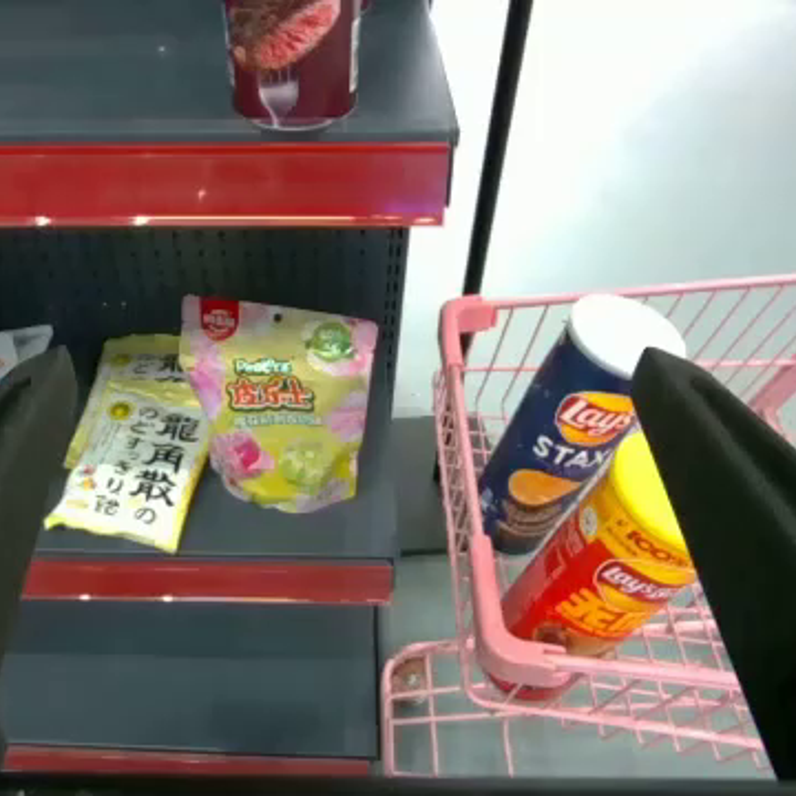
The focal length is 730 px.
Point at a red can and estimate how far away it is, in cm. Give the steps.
Position in the image: (292, 36)
Opposite edges: (231, 65), (357, 65)
Apparent size = 357 - 231 = 126 px
Physical size ≈ 6.0 cm
Distance from the camera = focal length × physical size / apparent size = 730 × 6.0 / 126 = 34.8 cm
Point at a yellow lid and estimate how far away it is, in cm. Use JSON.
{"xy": [637, 485], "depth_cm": 34.1}
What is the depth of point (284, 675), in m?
1.007
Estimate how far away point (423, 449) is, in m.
1.340
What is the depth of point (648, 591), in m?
0.356
